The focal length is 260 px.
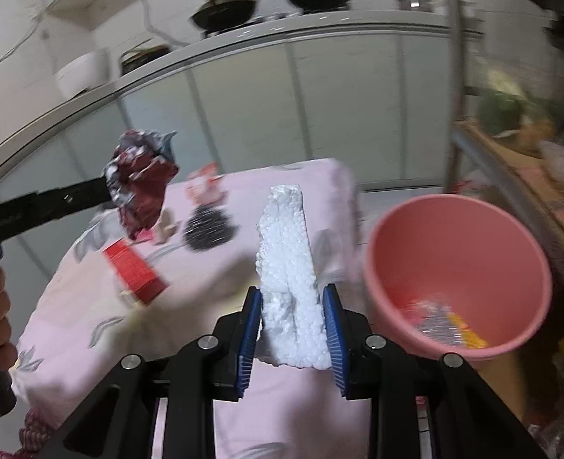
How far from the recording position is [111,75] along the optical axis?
1.003 meters

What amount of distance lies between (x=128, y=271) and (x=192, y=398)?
29.6 cm

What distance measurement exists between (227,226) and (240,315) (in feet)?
0.795

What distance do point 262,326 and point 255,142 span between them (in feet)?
3.264

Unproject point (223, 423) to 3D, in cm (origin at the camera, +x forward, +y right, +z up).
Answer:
(16.2, -4.8, -15.4)

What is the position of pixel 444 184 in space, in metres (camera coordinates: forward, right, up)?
(0.547, 0.396, 0.111)

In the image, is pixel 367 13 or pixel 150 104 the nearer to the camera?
pixel 367 13

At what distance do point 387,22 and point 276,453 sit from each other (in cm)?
105.2

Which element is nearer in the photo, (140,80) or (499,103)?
(499,103)

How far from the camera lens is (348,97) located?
848 millimetres

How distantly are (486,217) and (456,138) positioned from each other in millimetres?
267

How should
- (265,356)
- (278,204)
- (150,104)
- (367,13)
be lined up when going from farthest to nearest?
(150,104) → (367,13) → (278,204) → (265,356)

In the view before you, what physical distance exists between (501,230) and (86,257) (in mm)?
652

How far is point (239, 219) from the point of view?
36.4 centimetres

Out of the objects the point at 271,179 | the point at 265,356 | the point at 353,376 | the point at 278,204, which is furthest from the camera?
the point at 271,179

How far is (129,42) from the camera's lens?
3.770ft

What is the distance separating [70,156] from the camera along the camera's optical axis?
68.6cm

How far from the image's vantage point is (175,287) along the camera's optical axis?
0.294 metres

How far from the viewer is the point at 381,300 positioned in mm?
210

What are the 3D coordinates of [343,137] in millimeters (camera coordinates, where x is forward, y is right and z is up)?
(960, 237, 357)

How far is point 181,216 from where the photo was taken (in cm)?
40.3

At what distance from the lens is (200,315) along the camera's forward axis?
25.6 cm

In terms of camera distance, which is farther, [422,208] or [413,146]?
[413,146]
